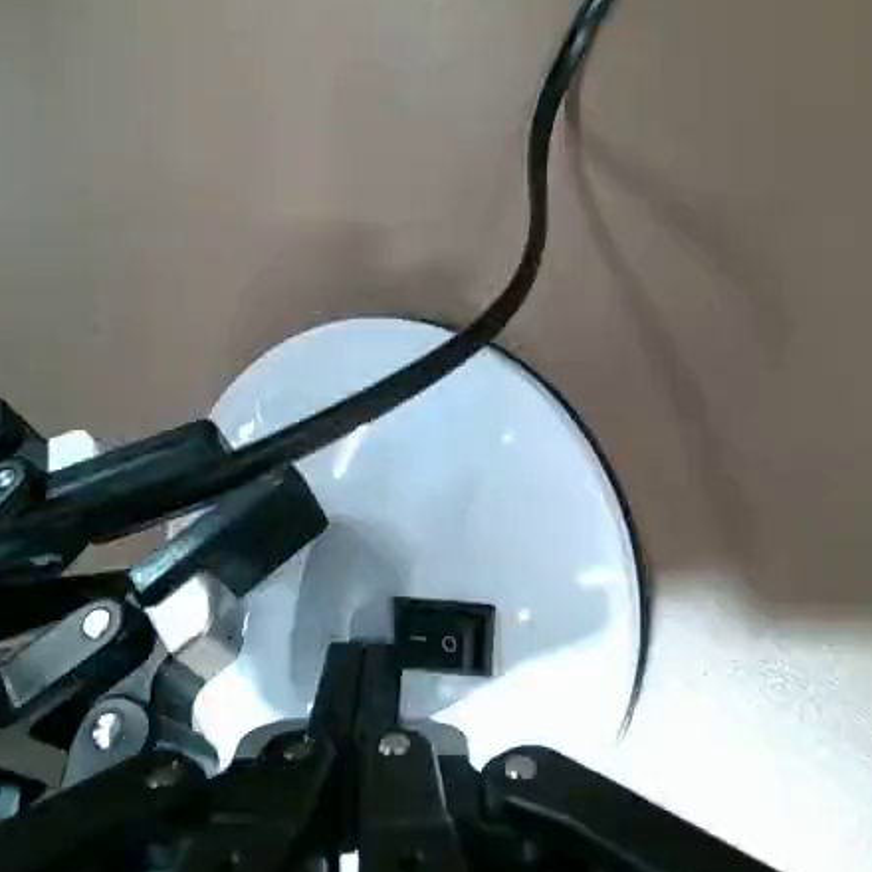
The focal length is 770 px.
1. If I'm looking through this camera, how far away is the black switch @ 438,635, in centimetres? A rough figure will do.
18 cm
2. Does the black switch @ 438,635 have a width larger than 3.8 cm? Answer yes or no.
no
